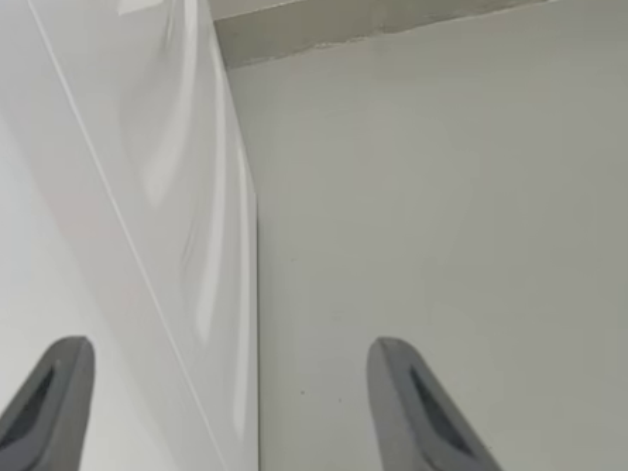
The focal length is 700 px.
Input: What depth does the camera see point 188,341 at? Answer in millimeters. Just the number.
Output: 325
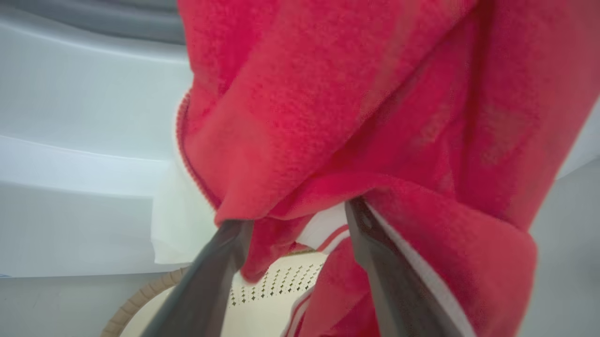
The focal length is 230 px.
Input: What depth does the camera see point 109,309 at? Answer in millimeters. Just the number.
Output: 264
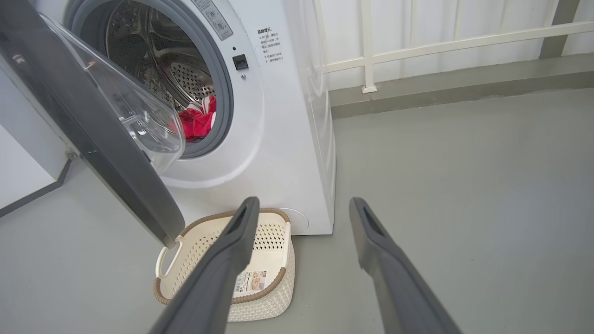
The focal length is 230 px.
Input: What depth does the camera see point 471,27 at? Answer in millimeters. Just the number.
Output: 976
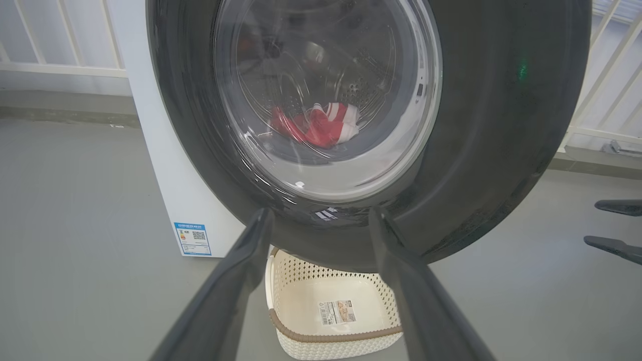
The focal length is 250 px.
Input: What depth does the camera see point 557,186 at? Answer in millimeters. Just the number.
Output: 1084
